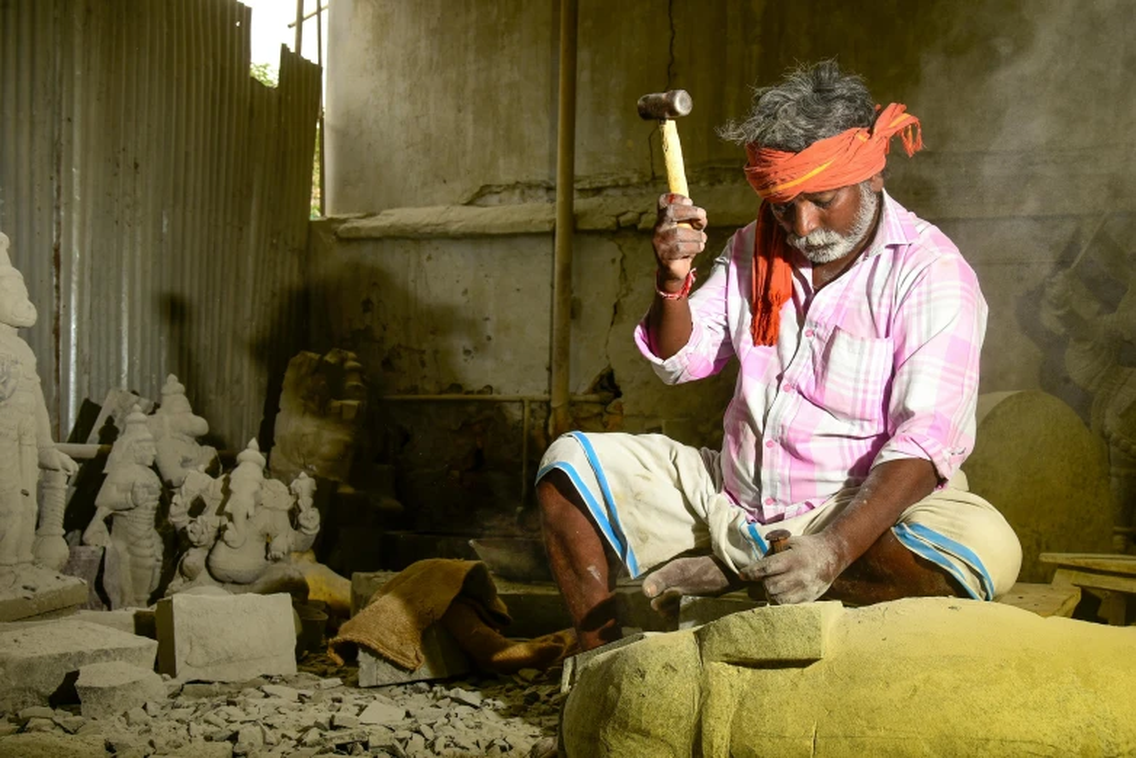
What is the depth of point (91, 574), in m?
5.242
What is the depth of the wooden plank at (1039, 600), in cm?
350.0
